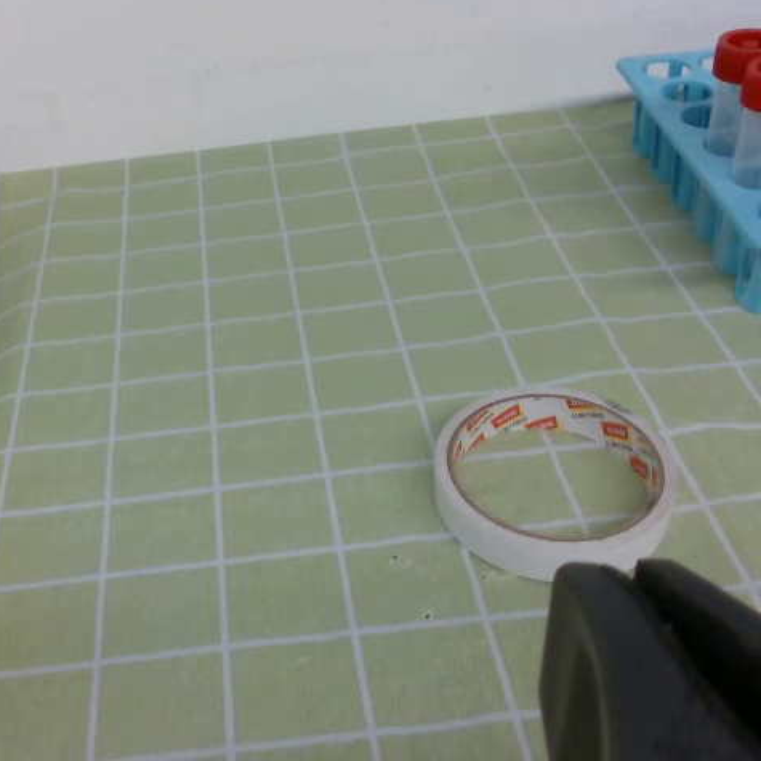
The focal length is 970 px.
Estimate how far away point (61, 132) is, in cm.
68.6
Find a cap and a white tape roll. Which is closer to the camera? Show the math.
Cap: pixel (731, 60), depth ≈ 49.3 cm
White tape roll: pixel (527, 553), depth ≈ 37.6 cm
Compare the depths: 37.6 < 49.3
Answer: white tape roll
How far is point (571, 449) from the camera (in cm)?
43.6
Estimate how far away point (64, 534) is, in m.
0.424
